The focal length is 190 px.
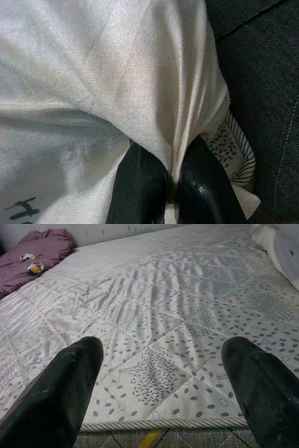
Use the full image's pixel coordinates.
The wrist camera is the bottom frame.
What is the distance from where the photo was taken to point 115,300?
52.0cm

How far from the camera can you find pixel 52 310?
555mm

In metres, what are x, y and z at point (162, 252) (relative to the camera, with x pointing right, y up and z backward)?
(0.051, 0.365, -0.824)

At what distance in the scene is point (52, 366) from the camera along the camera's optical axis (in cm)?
6.7

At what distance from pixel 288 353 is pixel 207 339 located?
0.377 feet

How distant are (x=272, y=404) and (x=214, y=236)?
38.64 inches

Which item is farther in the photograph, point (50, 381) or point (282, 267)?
point (282, 267)

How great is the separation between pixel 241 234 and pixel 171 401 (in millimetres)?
862

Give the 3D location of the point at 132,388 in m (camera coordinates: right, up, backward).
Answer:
(-0.026, -0.076, -0.271)

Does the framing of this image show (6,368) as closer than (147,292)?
Yes

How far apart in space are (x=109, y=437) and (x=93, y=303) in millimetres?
386

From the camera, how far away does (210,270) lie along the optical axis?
0.558 meters

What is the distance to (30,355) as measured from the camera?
39.3 centimetres

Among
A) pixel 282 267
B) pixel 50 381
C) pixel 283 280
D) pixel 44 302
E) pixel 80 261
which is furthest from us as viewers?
pixel 80 261

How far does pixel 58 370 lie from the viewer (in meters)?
0.065

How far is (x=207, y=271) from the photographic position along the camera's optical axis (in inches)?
22.02

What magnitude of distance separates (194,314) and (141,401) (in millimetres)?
213

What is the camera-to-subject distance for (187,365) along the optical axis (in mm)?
286

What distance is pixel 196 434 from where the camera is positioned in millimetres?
215

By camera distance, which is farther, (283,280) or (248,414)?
(283,280)

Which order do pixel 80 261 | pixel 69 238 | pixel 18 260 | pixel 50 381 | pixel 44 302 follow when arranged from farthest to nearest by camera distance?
pixel 69 238, pixel 18 260, pixel 80 261, pixel 44 302, pixel 50 381

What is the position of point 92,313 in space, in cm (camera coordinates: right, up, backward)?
(-15.0, 5.6, -48.3)

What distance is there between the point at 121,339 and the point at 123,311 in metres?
0.113
